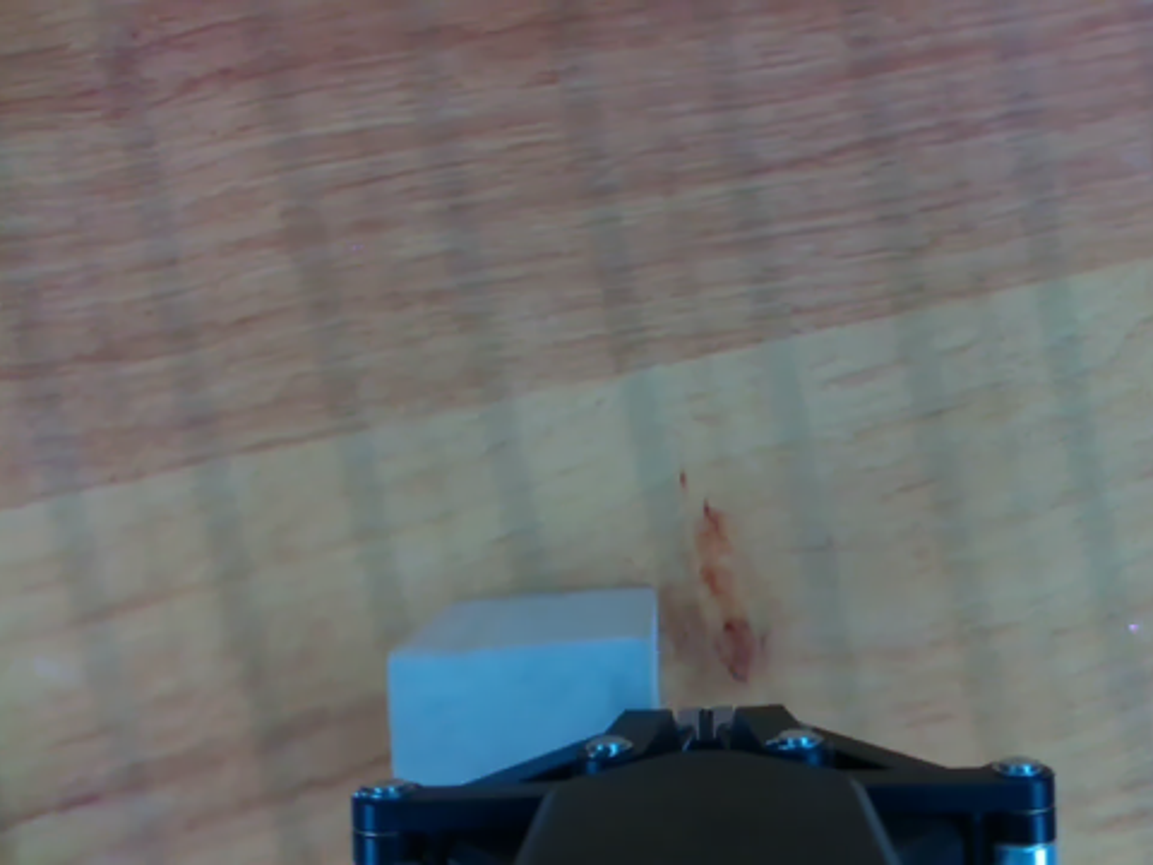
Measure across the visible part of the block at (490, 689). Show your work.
Physical size ≈ 6.0 cm
Edge pixels: (391, 699), (656, 673)
Size in pixels = √((656 − 391)² + (699 − 673)²) = 266 px
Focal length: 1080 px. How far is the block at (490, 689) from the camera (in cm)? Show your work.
Depth = focal length × physical size / size in pixels = 1080 × 6.0 / 266 = 24.4 cm
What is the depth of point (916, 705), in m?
0.313
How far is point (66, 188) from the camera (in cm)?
29.7
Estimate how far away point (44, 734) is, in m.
0.303
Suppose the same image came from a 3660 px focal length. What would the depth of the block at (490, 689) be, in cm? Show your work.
Depth = focal length × physical size / size in pixels = 3660 × 6.0 / 266 = 82.6 cm
